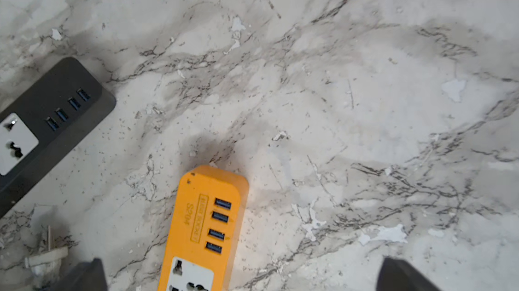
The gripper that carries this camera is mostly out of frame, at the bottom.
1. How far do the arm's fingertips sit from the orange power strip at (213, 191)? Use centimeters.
14
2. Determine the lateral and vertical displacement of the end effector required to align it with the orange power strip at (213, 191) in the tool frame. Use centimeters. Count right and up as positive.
[-2, -7]
